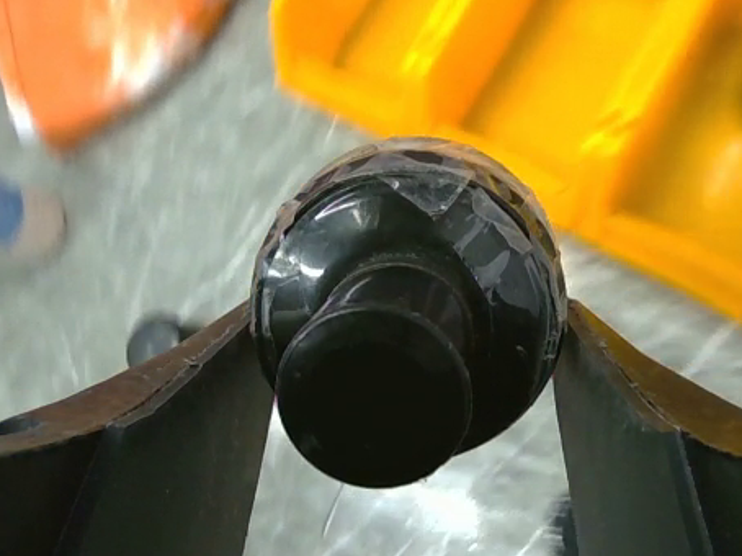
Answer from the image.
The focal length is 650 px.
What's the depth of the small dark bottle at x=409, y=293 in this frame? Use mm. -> About 97 millimetres.
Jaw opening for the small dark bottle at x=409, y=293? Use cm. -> About 6.0 centimetres.
